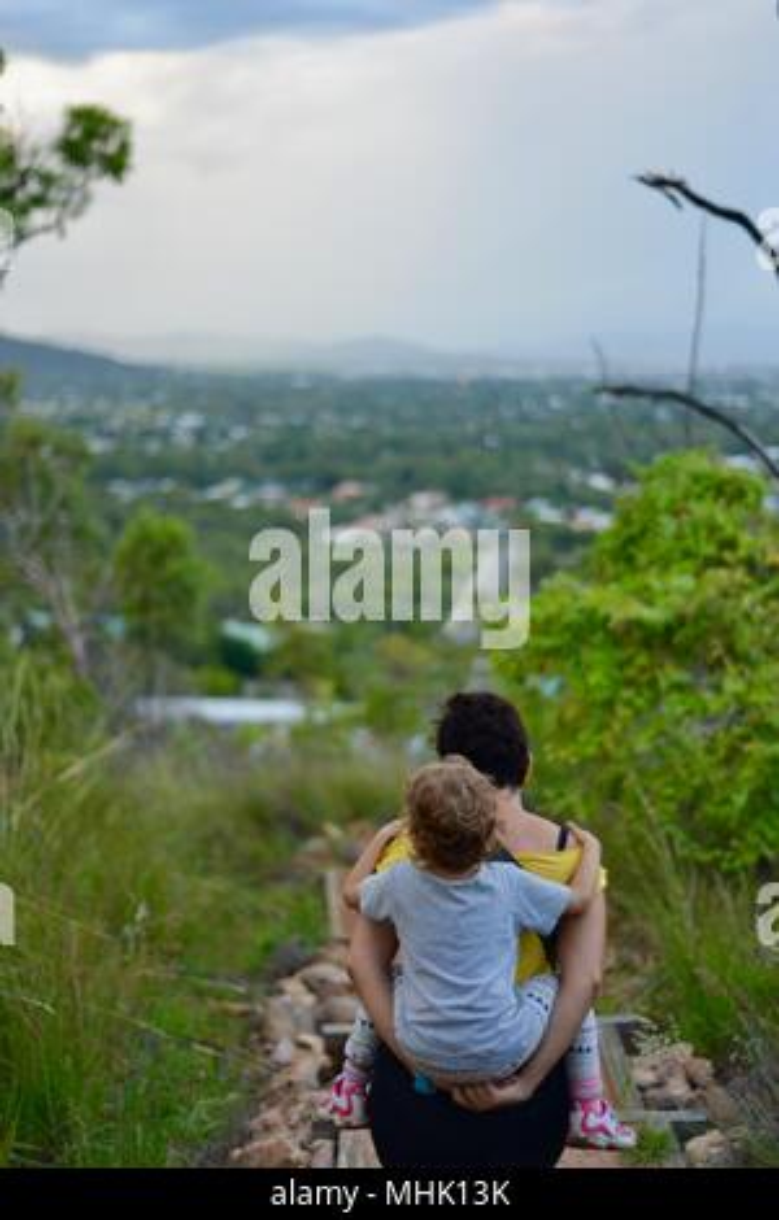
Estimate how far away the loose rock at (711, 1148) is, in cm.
377.9
